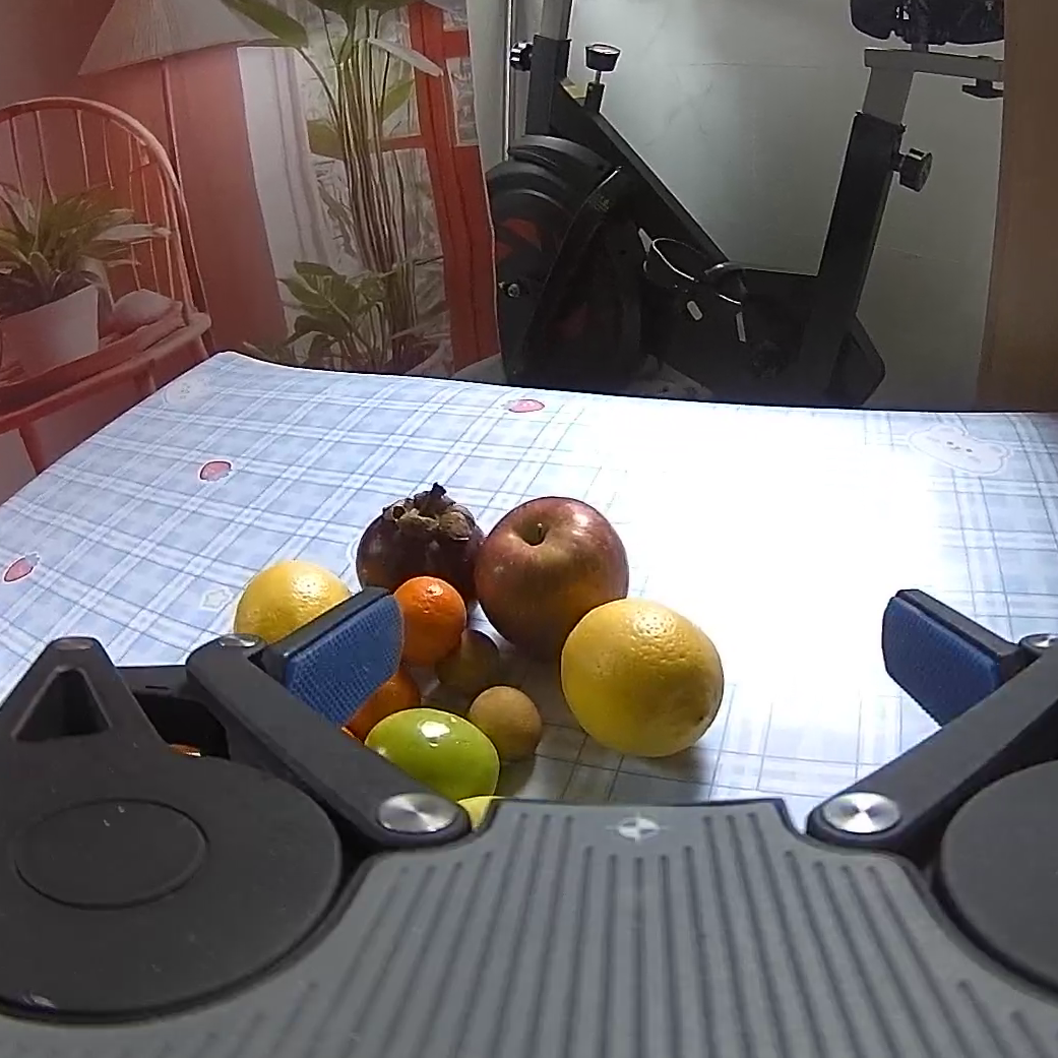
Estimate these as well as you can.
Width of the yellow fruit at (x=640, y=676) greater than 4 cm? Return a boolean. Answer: true
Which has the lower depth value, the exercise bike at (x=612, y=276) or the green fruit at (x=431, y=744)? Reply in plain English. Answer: Between the exercise bike at (x=612, y=276) and the green fruit at (x=431, y=744), the one closer to the camera is the green fruit.
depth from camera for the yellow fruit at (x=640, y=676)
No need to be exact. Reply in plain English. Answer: The range from the camera to the yellow fruit at (x=640, y=676) is 25 cm.
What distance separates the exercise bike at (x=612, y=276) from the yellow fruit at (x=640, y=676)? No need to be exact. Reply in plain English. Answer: The real-world distance between the exercise bike at (x=612, y=276) and the yellow fruit at (x=640, y=676) is approximately 105 cm.
